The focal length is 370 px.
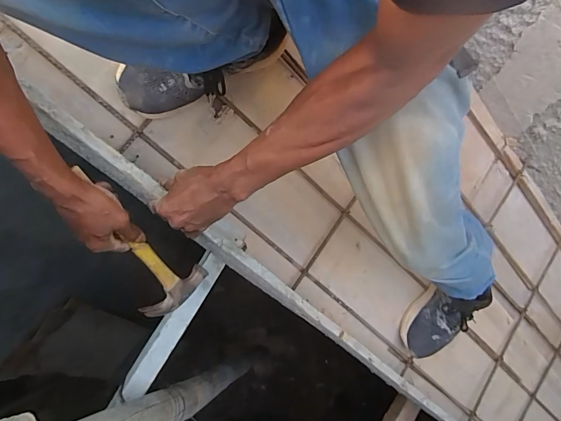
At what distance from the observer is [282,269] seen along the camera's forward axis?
73.5 centimetres

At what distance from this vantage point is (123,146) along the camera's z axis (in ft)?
1.896

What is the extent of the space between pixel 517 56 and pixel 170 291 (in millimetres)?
865

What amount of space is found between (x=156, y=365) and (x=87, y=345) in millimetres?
1925

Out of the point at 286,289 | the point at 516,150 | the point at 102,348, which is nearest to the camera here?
the point at 286,289

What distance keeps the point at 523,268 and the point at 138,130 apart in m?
1.117

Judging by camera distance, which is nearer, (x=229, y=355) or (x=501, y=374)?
(x=501, y=374)

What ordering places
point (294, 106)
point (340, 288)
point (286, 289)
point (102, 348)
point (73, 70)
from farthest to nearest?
point (102, 348), point (340, 288), point (286, 289), point (73, 70), point (294, 106)

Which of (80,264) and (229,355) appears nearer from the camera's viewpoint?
(80,264)

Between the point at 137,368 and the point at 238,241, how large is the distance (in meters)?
0.308

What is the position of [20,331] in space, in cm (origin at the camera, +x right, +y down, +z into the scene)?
(-123.2, 57.2, 174.9)

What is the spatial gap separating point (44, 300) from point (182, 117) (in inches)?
60.97

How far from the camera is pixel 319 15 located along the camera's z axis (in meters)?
0.390

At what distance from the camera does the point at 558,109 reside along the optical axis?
2.773ft

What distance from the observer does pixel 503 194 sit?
1020 mm

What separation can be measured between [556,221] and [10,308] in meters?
2.077

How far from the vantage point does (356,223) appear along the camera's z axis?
0.797m

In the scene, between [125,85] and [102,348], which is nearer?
[125,85]

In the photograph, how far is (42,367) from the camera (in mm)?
2128

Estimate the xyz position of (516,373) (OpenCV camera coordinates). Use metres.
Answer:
(0.708, 0.490, 1.111)

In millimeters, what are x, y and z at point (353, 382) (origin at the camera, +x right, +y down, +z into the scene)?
(514, 1218, 2618)

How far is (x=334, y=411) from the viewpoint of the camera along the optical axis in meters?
2.606

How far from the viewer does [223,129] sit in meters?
0.651
